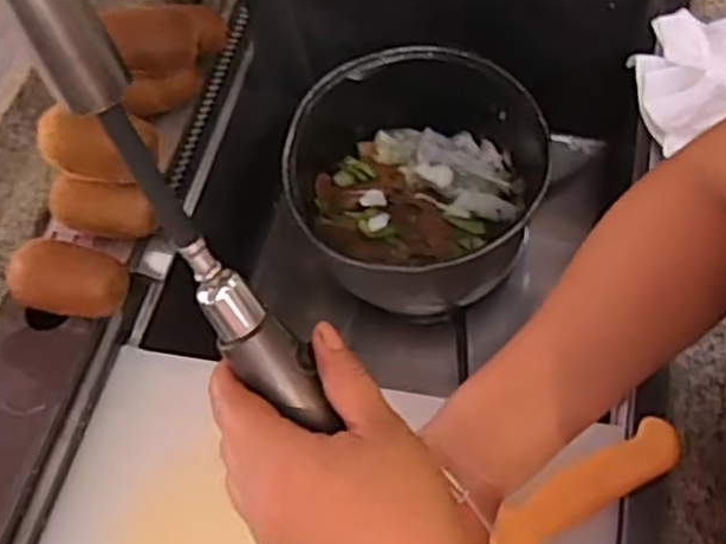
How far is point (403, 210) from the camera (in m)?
0.72
